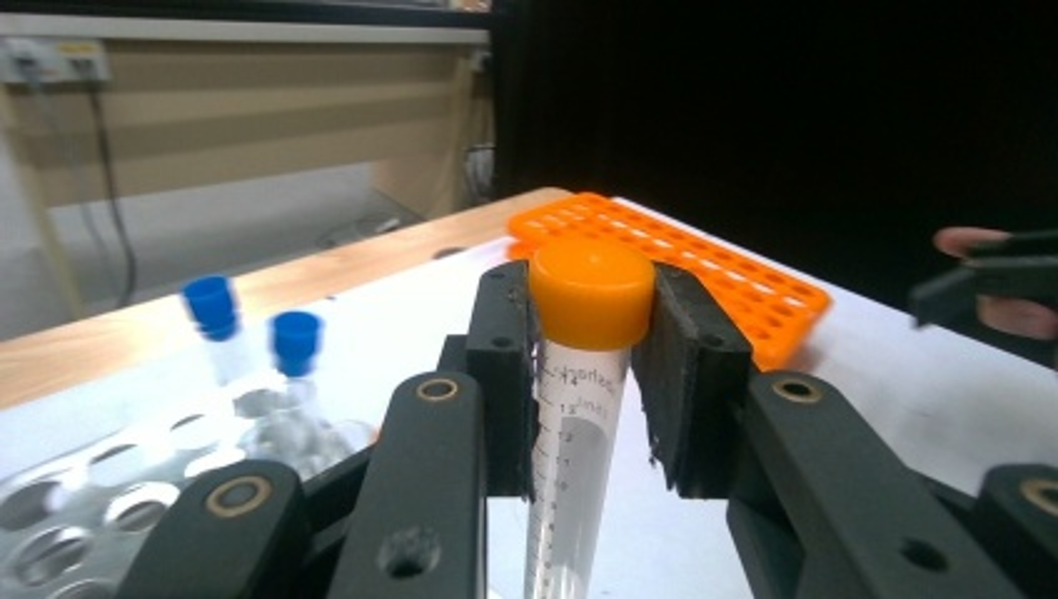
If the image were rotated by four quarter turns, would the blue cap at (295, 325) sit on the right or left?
Left
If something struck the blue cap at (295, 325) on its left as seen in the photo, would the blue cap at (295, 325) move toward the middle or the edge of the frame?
The middle
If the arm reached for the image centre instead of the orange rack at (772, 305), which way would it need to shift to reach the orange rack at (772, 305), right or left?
Right
